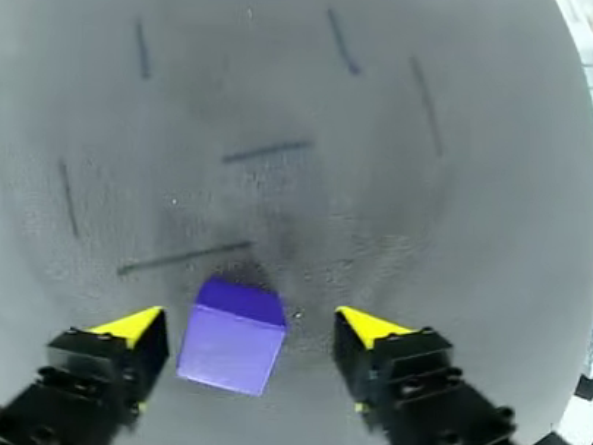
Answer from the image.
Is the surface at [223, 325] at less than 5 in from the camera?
yes

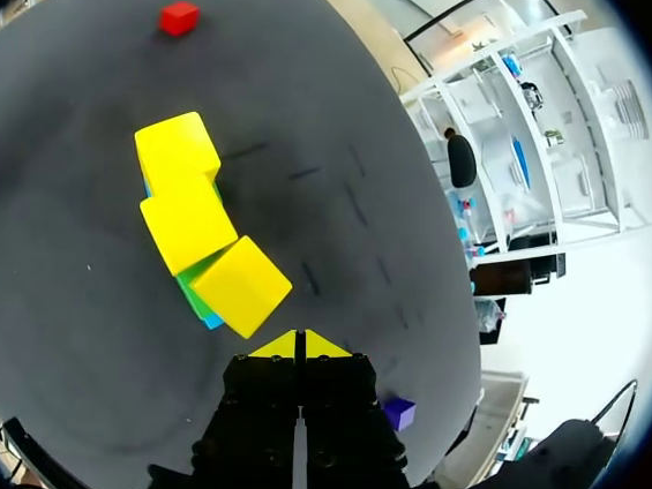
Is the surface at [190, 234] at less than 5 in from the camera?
yes

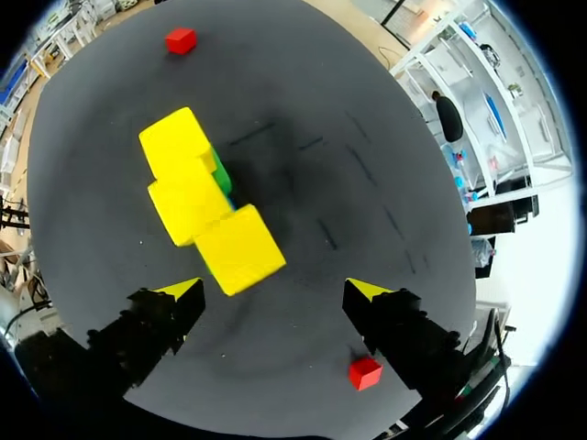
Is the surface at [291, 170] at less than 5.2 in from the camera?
no

